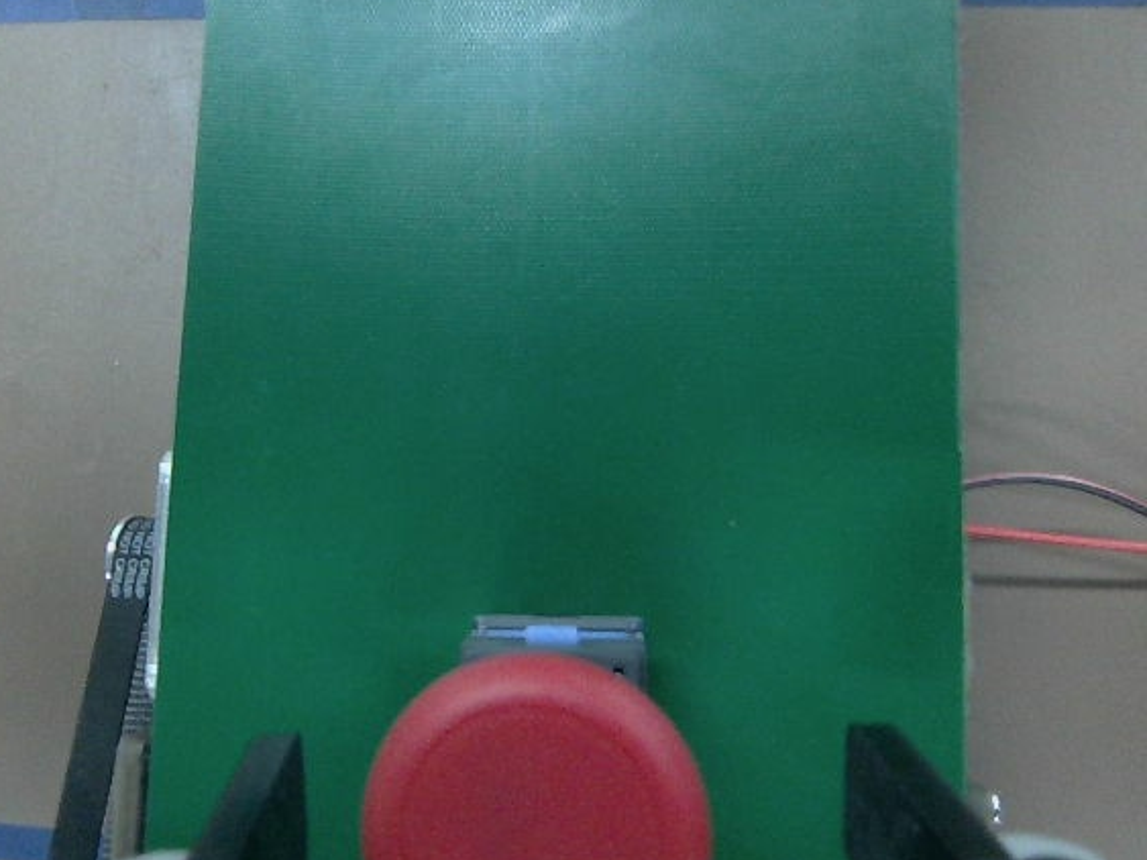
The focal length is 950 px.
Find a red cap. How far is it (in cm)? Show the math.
Location: (532, 781)
Endpoints: (369, 777), (699, 777)
Size in the image = 699 - 369 = 330 px
Physical size ≈ 4.9 cm
Distance = focal length × physical size / size in the image = 950 × 4.9 / 330 = 14.1 cm
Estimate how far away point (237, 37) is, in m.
0.193
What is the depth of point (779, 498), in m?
0.173
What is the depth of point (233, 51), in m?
0.192
